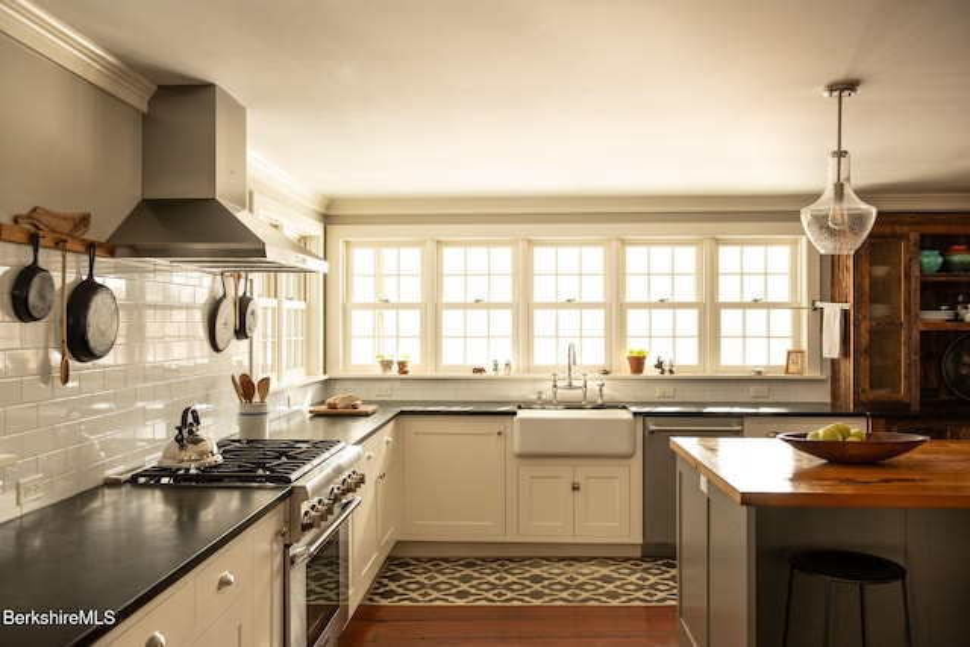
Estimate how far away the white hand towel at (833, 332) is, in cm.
574.4
